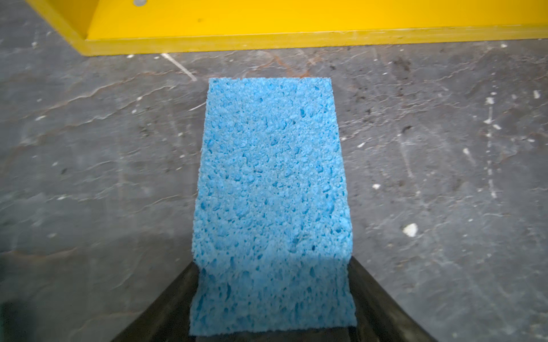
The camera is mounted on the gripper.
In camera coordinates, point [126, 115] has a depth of 12.6 cm.
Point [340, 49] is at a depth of 14.9 cm.
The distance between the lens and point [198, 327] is 7.7 cm.
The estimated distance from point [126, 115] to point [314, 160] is 12.4 cm.
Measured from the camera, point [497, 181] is 11.6 cm away.
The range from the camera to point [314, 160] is 10.2 cm.
